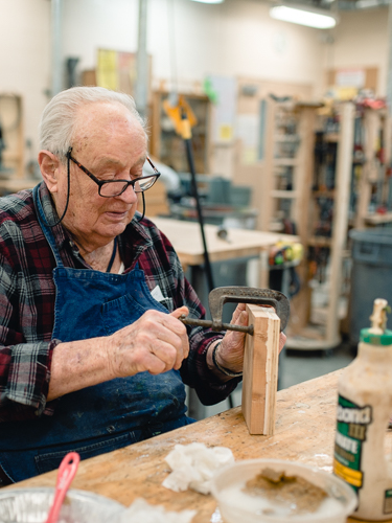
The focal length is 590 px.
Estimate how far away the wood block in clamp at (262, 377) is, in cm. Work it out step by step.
Edge pixels: (264, 306), (259, 434)
Actual size ≈ 25.2 cm
Size in pixels = sqrt((264 - 259)^2 + (434 - 306)^2) = 128 px
Distance = focal length * actual size / size in pixels = 590 * 25.2 / 128 = 116.2 cm
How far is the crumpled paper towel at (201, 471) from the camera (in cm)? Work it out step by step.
Edge pixels: (165, 460), (234, 460)
Actual size ≈ 11.3 cm
Size in pixels = 234 - 165 = 69 px
Distance = focal length * actual size / size in pixels = 590 * 11.3 / 69 = 96.6 cm
